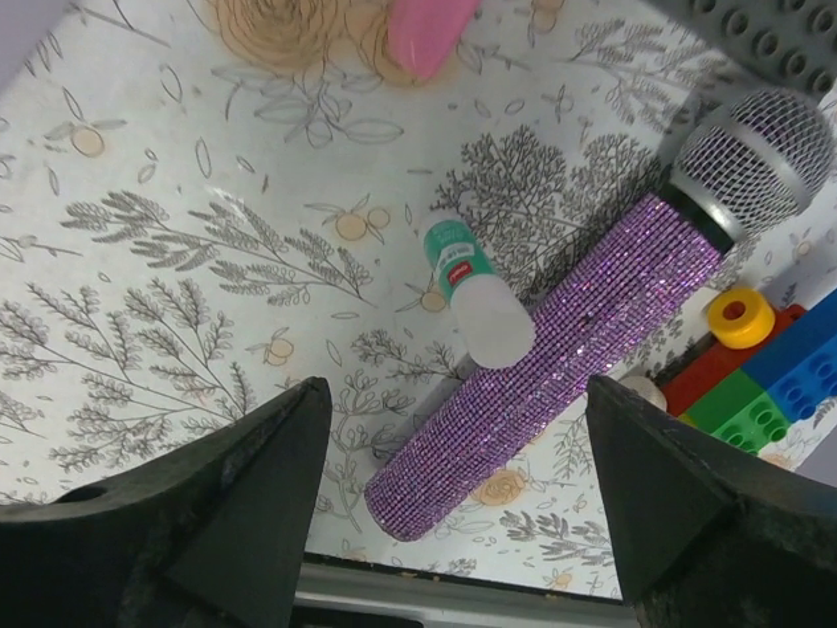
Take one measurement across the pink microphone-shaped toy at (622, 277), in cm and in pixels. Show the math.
Physical size ~ 23.6 cm
Endpoints: (365, 498), (818, 110)
Size in the image = sqrt((818 - 365)**2 + (498 - 110)**2) = 596 px
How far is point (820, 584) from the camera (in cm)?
5.3
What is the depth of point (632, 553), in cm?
11.0
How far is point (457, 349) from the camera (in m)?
0.257
